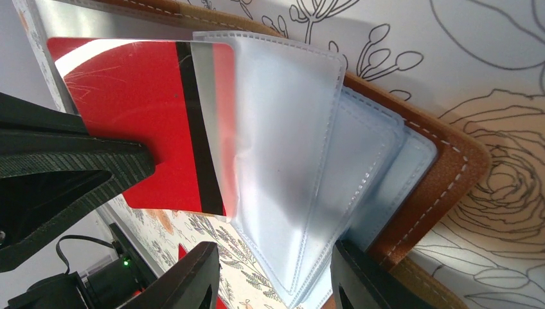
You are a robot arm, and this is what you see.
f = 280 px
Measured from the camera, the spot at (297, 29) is 3.2 inches away.
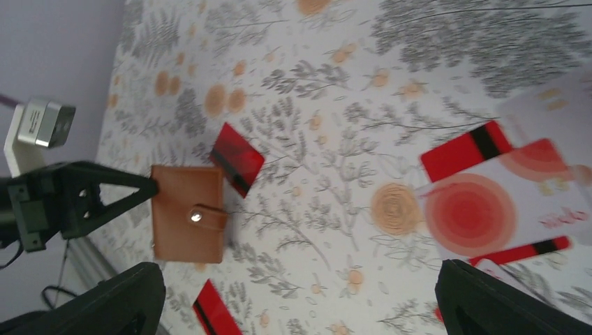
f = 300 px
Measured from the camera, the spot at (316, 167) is 10.9 inches away.
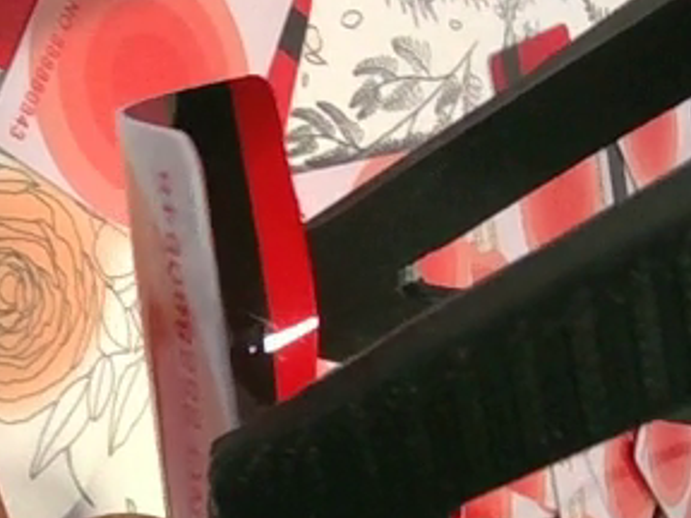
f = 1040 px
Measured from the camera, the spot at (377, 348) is 2.7 inches away.
